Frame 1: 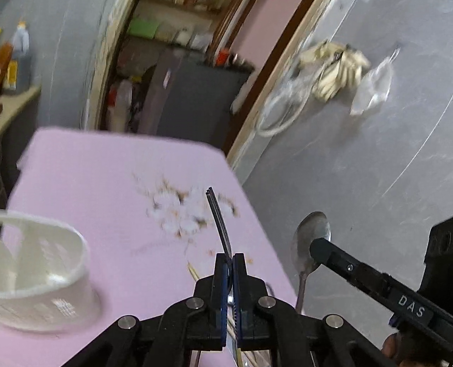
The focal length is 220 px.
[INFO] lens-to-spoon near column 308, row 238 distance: 16.6 cm
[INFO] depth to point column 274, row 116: 99.0 cm
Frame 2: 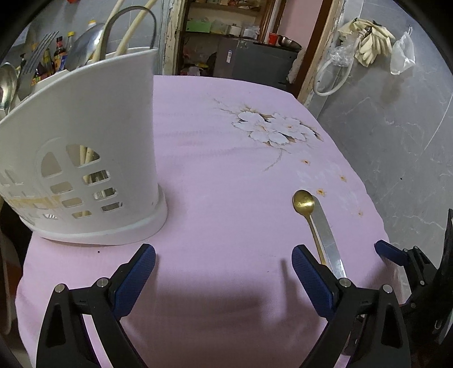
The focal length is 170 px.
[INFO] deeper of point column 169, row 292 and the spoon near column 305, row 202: the spoon near column 305, row 202
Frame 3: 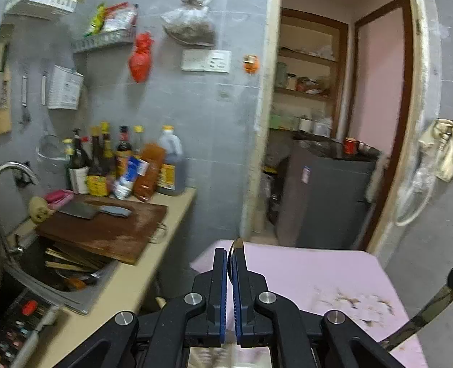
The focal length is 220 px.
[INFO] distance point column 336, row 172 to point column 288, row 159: 58.5 cm
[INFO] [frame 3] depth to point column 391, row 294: 40.7 cm
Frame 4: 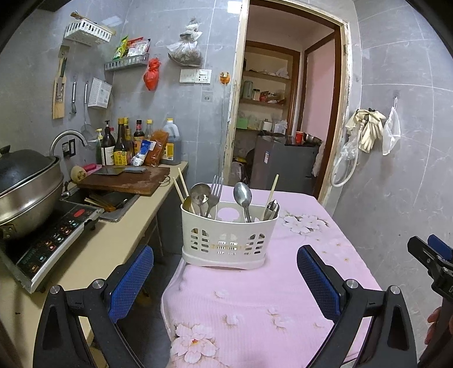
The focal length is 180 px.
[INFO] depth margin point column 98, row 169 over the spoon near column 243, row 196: 38.3 cm
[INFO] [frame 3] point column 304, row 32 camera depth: 171.9 cm
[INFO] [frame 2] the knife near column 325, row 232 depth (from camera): 16.2 cm
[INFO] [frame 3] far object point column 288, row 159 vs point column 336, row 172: point column 288, row 159
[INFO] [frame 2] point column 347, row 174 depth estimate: 23.9 cm
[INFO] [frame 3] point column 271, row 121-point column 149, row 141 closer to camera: point column 149, row 141
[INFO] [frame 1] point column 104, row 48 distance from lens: 55.5 cm
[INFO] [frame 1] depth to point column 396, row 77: 52.5 cm
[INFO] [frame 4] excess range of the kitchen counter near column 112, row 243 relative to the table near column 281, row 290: 5.2 cm
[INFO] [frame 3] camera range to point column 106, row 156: 75.4 cm
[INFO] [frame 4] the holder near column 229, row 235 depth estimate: 31.4 cm
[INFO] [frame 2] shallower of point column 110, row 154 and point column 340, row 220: point column 110, row 154
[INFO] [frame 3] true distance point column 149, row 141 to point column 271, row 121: 133.5 cm
